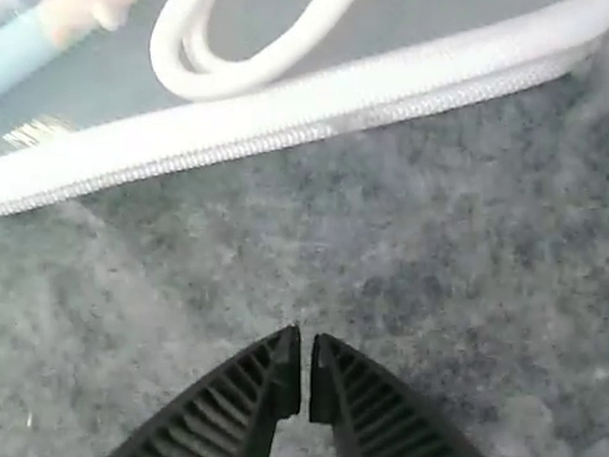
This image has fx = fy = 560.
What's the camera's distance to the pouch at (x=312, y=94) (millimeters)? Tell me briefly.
The scene depth at the pouch at (x=312, y=94) is 156 millimeters.
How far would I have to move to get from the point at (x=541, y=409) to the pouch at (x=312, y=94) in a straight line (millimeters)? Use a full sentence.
In the real scene, the point at (x=541, y=409) and the pouch at (x=312, y=94) are separated by 105 millimeters, point to point.
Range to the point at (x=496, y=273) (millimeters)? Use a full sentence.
The point at (x=496, y=273) lies at roughly 153 millimeters from the camera.
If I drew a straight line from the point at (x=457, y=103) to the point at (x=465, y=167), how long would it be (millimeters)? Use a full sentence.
From the point at (x=457, y=103) to the point at (x=465, y=167) it is 18 millimeters.
